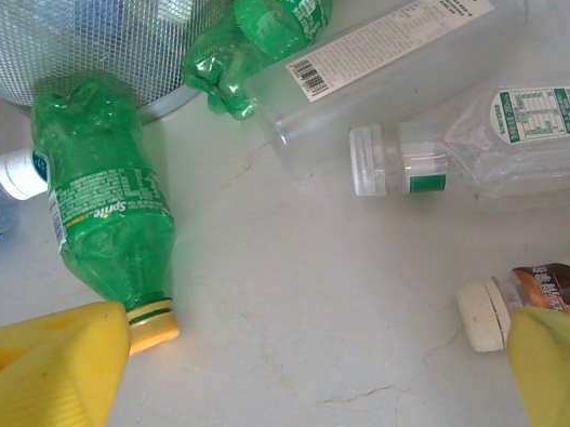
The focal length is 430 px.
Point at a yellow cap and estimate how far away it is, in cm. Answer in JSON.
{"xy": [158, 328], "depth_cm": 21.7}
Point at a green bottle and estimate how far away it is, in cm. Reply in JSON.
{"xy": [280, 11], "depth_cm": 27.8}
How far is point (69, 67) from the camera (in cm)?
25.9
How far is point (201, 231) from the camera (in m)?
0.267
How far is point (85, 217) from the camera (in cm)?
21.7
